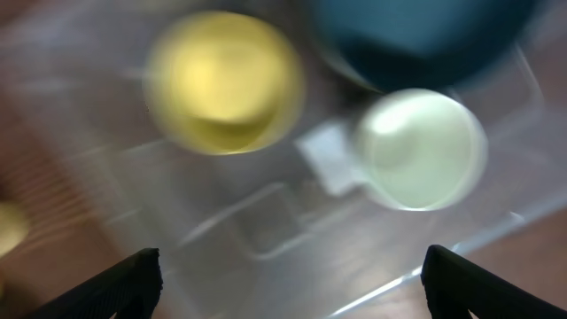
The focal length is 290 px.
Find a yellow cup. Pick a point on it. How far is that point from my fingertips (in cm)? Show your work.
Where the fingertips would meet: pixel (282, 262), depth ~ 9.5 cm
Yellow cup: pixel (225, 88), depth ~ 27.8 cm
Ahead = object depth - fingertip depth = 27.8 - 9.5 = 18.3 cm
Right of the fingertips ~ -5.8 cm
Down from the fingertips ~ -10.4 cm
Total distance = sqrt(ahead**2 + right**2 + down**2) = sqrt(18.3**2 + (-5.8)**2 + (-10.4)**2) = 21.8 cm
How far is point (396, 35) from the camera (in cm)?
27.0
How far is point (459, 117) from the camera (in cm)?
19.0
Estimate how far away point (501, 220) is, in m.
0.317
